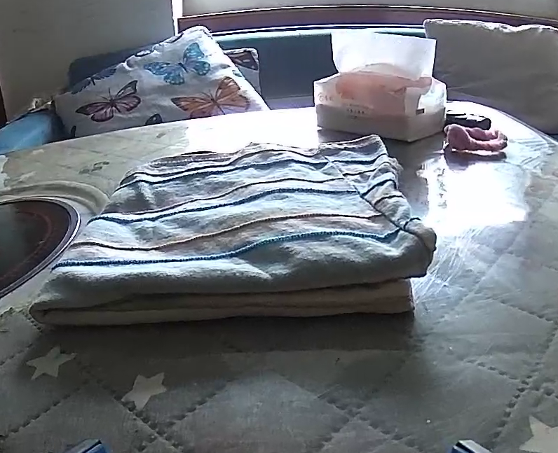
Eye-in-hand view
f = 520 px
> Guess how far the surface at 416,211 is from the lens. Round it.
14 inches
> camera to the surface at 481,402 distance pls
Round it.
7 inches
> Tell me the distance from the viewpoint to the surface at 245,50. Round it.
74 inches
> depth check: the surface at 61,414 vs the surface at 315,130, which is farther
the surface at 315,130
> What's the distance from my viewpoint to the surface at 122,187? Round it.
15 inches
> Give me the direct distance from the surface at 122,187 to the surface at 245,50. Round it.
63 inches
> what's the real distance the surface at 315,130 to the surface at 416,211
Round it.
10 inches
